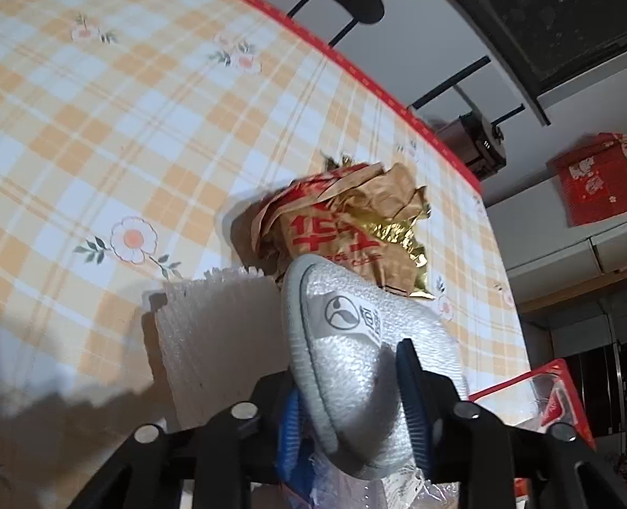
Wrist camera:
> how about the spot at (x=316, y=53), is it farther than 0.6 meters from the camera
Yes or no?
no
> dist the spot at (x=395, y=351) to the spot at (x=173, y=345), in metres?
Approximately 0.11 meters.
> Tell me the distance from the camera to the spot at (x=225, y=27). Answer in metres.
Looks like 0.30 meters.
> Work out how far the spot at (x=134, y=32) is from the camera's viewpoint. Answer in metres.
Close to 0.23 meters.
